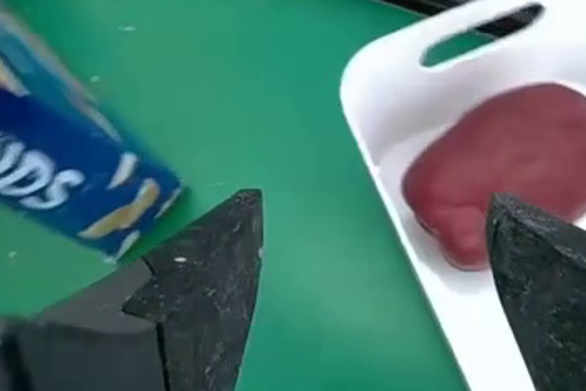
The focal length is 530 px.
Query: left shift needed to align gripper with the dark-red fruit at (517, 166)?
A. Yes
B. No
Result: B.
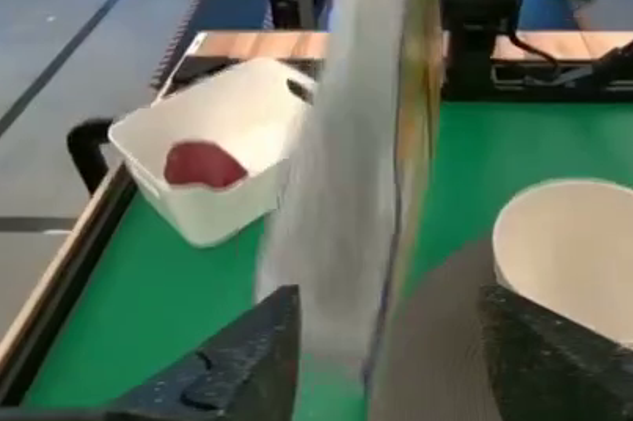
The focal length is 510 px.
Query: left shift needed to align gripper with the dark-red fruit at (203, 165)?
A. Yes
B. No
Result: A.
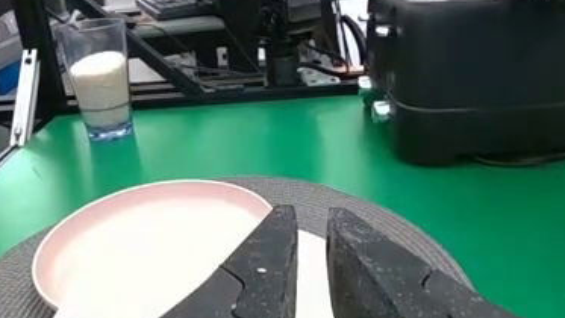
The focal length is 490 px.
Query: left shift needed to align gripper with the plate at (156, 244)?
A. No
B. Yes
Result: B.
